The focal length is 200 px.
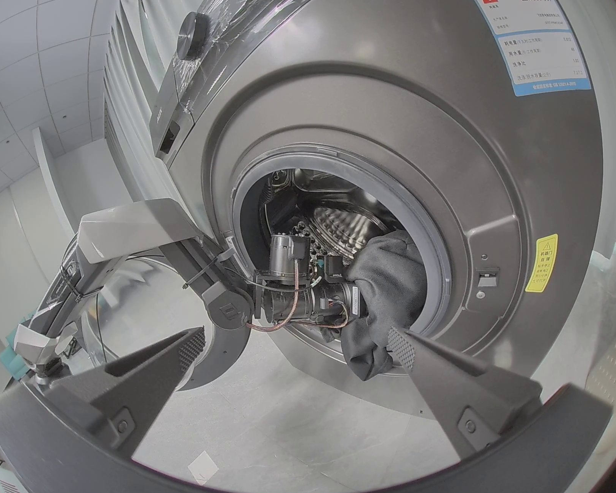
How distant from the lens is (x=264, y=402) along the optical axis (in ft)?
1.852

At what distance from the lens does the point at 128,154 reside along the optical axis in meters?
1.287

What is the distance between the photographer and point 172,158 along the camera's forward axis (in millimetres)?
315

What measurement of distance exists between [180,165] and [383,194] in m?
0.362

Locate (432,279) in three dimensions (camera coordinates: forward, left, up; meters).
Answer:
(0.170, -0.117, -0.032)

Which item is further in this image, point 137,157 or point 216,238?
point 137,157

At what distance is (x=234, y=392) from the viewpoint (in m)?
0.630

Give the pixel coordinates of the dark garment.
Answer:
(392, 280)

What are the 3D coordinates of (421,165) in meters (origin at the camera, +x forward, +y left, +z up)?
(0.129, -0.085, 0.058)

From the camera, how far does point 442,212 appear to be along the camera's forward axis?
14.0cm

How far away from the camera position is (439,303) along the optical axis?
0.593ft

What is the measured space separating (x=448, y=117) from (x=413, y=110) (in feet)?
0.077

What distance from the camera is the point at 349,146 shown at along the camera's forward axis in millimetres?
151

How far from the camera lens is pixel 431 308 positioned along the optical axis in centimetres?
19.0

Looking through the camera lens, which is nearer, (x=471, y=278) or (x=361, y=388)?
(x=471, y=278)

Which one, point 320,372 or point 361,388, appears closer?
point 361,388

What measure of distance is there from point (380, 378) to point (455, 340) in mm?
204

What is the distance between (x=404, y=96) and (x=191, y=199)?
1.302 ft
